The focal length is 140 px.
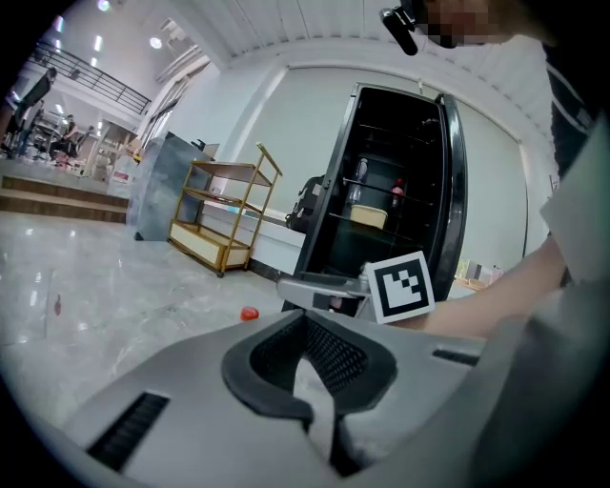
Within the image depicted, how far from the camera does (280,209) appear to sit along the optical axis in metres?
1.224

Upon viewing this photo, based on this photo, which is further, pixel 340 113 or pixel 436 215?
pixel 340 113

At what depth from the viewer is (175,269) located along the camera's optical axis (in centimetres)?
65.2

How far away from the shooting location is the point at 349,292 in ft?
0.518

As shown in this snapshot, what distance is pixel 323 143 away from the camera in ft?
3.796

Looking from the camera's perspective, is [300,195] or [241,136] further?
[241,136]

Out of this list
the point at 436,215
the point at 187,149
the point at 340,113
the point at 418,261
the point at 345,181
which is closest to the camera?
the point at 418,261

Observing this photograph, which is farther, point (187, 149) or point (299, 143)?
point (299, 143)

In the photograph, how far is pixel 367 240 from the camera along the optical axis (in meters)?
0.643

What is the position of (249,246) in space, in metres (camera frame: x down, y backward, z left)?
(0.036, -1.036, 0.413)

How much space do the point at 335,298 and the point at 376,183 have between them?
697mm

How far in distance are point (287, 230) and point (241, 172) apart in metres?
0.524

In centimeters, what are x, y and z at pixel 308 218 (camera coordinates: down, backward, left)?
(-14.7, -91.4, -2.4)

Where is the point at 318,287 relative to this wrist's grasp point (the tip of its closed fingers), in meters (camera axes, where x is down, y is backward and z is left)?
(0.003, -0.063, -0.010)

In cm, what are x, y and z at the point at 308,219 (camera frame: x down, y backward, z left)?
(-14.1, -91.3, -2.4)

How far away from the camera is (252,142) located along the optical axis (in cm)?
132.8

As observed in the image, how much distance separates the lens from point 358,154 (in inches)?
27.06

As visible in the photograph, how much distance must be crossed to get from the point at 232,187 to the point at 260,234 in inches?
28.04

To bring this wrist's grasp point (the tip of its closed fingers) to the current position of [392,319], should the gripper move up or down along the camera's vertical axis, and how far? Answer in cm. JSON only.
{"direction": "down", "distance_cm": 2.6}

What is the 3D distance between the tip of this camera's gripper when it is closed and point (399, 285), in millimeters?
92

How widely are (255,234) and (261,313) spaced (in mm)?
591

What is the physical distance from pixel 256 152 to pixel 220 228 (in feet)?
2.812

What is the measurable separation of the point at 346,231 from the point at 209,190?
4.270ft

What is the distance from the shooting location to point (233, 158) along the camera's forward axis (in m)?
1.314

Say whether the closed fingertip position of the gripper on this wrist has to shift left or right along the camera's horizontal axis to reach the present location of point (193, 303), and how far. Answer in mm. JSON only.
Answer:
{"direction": "left", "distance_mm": 463}

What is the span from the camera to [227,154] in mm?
1232

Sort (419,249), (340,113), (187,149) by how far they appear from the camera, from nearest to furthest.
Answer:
(419,249), (187,149), (340,113)
